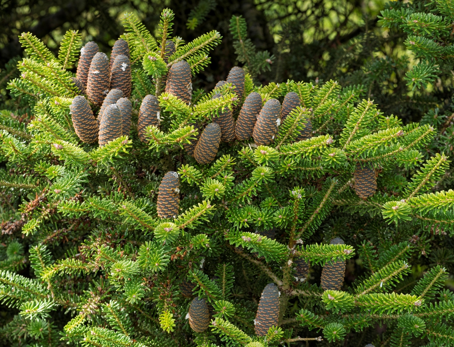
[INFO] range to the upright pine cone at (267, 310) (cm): 72
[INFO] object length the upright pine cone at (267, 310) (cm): 6
